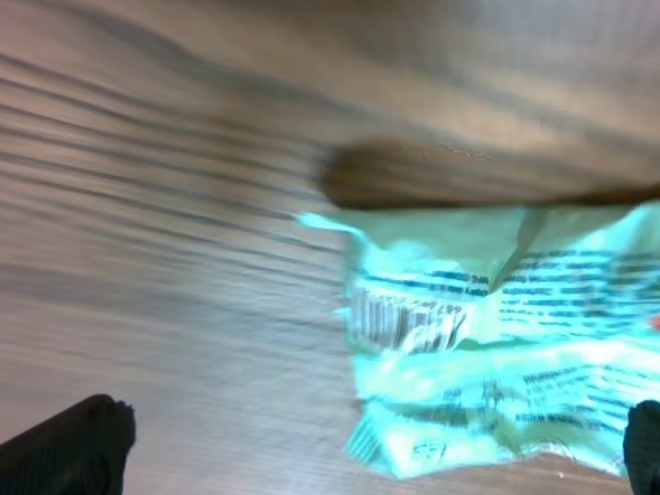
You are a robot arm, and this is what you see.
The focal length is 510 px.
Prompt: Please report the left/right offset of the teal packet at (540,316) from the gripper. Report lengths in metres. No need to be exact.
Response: 0.04 metres to the right

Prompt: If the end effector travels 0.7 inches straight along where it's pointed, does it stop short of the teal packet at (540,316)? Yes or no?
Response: yes

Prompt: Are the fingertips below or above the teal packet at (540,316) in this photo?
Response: below

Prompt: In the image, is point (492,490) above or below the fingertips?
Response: below

